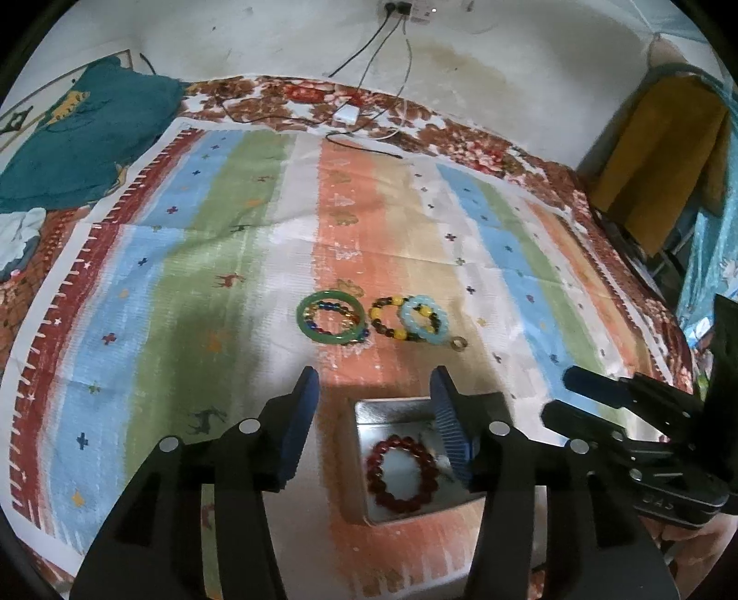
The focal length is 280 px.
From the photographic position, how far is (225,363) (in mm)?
234

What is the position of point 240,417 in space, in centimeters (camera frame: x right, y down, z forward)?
(-11.2, 9.4, 20.5)

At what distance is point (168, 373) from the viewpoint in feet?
0.675

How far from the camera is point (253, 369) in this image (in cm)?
24.1

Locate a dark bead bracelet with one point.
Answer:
[339,320]

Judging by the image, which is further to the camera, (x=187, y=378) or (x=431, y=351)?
(x=431, y=351)

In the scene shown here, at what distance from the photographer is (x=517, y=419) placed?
0.936ft

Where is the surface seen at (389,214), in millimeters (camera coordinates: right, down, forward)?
(27, -153, 465)

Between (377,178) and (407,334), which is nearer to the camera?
(407,334)

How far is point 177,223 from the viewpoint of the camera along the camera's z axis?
318 millimetres

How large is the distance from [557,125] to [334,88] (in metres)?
0.985

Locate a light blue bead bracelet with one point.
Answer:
(423, 320)

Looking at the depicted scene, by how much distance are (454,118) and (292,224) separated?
90.1 centimetres

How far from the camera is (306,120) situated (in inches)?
25.37

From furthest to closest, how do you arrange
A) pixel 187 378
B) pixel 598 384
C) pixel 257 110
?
pixel 257 110 > pixel 187 378 > pixel 598 384

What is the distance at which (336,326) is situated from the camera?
11.95 inches

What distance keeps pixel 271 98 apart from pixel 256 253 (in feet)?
2.201

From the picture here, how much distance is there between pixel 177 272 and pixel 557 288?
26.16 inches

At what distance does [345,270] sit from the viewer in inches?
14.10
